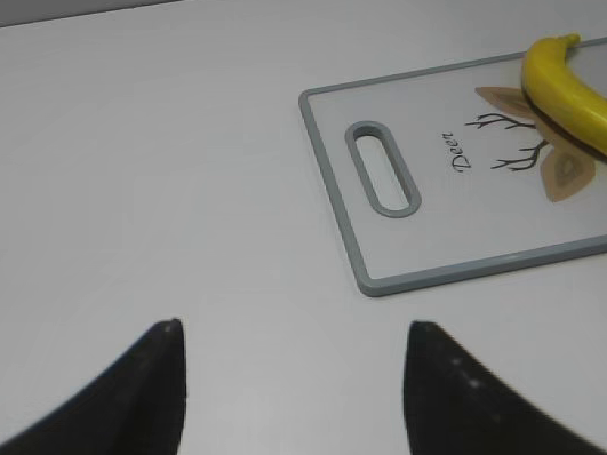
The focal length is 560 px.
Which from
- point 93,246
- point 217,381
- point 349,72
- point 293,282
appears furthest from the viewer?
point 349,72

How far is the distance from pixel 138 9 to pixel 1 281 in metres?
0.371

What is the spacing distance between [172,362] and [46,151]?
456mm

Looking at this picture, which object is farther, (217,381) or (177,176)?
(177,176)

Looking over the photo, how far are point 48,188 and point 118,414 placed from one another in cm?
44.1

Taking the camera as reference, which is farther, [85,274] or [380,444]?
[85,274]

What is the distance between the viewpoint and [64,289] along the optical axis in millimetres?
410

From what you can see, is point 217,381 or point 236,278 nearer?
point 217,381

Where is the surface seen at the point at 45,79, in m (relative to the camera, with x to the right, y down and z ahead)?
(-0.265, -0.152, 0.567)

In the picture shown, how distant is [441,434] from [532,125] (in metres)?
0.444

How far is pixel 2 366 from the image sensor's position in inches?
14.76

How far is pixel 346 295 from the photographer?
1.309ft

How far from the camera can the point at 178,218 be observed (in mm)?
447

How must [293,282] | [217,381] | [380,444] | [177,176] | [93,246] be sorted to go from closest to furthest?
[380,444] → [217,381] → [293,282] → [93,246] → [177,176]

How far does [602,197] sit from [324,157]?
0.707 feet

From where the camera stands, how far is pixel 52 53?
0.596 meters

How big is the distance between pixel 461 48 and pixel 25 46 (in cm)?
46.5

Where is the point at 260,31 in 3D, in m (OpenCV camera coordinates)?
(-0.047, -0.213, 0.604)

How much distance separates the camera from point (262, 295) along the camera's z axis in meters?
0.401

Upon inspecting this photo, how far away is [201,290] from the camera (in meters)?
0.405

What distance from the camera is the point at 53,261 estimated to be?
426 millimetres

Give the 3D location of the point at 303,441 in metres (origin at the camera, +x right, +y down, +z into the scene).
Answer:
(0.000, 0.127, 0.339)

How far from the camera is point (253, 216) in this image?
1.464 ft
